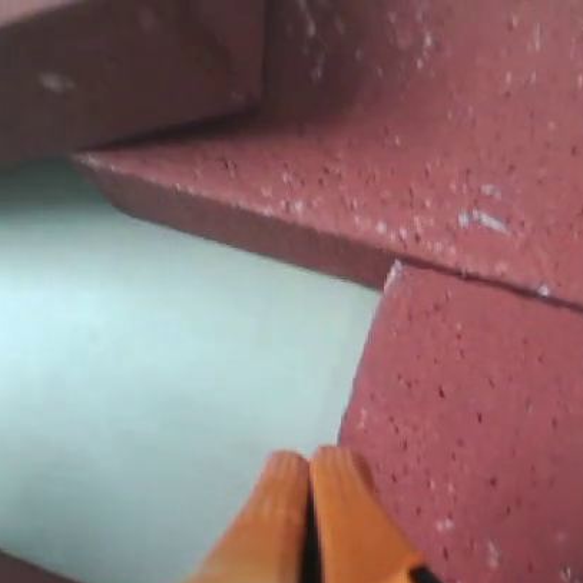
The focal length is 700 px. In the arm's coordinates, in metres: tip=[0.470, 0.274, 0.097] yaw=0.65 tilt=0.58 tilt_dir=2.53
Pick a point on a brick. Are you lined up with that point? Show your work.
Brick: pixel (577, 466)
Going straight down, the gripper lands at: (358, 483)
Error right in the picture: about 0.056 m
Error up in the picture: about 0.005 m
Picture right, in the arm's axes = (cos(yaw), sin(yaw)) = (cos(0.65), sin(0.65)) = (0.796, 0.605)
Picture up, in the arm's axes = (-sin(yaw), cos(yaw)) = (-0.605, 0.796)
Move = error right * picture right + error up * picture up = 0.056 * (0.796, 0.605) + 0.005 * (-0.605, 0.796) = (0.042, 0.038) m
Goal = tip + move = (0.470, 0.274) + (0.042, 0.038) = (0.512, 0.312) m
Length of the move = sqrt(0.042^2 + 0.038^2) = 0.057 m
Lined up (within 0.02 m)? 0.057 >= 0.02, so no
